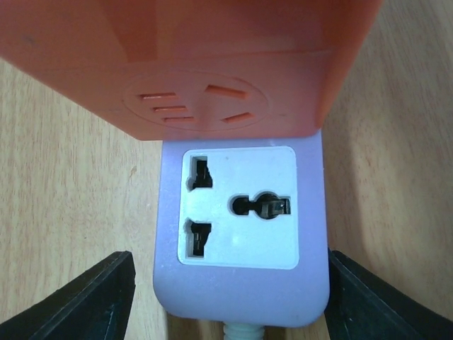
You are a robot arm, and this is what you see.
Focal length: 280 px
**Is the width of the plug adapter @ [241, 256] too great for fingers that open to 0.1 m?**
no

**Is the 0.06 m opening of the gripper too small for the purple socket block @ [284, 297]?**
no

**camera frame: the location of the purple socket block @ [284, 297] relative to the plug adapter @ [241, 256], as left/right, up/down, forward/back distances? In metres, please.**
right by 0.011 m; down by 0.010 m; back by 0.004 m

